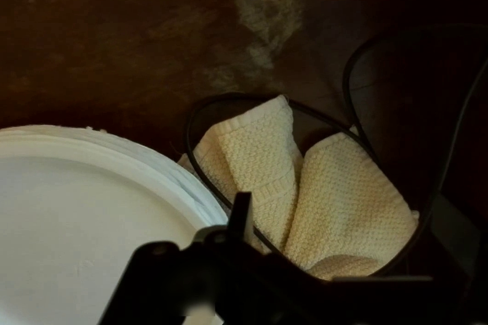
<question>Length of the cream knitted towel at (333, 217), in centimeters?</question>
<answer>around 17.0cm</answer>
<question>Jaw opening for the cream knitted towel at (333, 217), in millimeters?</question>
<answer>around 112mm</answer>
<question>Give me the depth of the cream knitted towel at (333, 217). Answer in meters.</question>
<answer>around 0.278m</answer>
